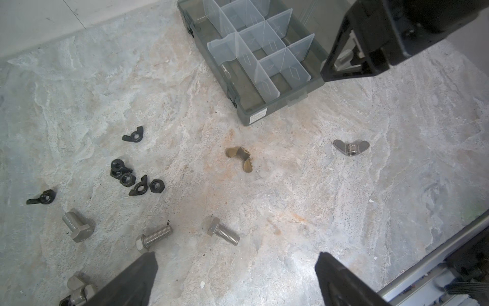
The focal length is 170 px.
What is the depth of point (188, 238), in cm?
27.2
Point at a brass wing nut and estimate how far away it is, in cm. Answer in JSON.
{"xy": [243, 153], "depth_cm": 29.7}
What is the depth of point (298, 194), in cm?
29.3
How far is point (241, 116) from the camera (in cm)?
31.7
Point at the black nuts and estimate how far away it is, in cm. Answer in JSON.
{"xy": [132, 180], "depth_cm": 29.1}
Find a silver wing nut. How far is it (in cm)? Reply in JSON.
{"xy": [350, 147], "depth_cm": 30.5}
